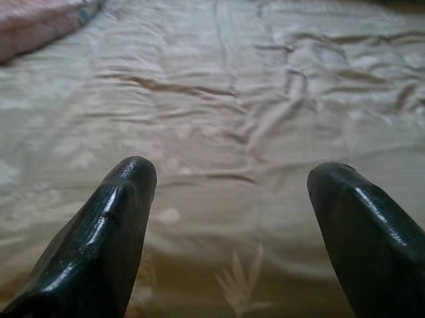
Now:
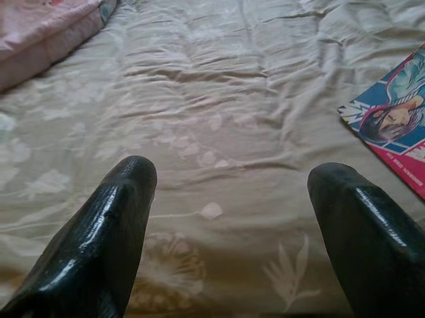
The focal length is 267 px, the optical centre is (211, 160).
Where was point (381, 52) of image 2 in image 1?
[339, 88]
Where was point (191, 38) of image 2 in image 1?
[168, 52]
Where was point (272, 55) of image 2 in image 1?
[243, 78]
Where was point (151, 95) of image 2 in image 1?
[120, 99]
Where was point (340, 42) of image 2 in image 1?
[305, 75]
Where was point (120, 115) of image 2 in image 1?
[85, 114]
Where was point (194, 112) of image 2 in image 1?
[162, 120]
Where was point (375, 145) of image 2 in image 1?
hidden
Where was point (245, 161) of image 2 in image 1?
[208, 171]
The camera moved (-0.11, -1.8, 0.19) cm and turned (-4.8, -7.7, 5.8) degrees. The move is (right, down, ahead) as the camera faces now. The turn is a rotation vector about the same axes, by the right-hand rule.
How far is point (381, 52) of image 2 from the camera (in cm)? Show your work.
In image 1: (339, 88)
Lens distortion: too large to triangulate
Estimated depth ≈ 44.8 cm
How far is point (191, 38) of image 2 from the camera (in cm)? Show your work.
In image 1: (168, 52)
Lens distortion: small
With the camera's turn undone = (168, 52) rotated by (4.8, 7.7, -5.8) degrees = (191, 30)
Disparity in y = 30 - 38 = -8 px, too small to triangulate
Estimated depth ≈ 57.7 cm
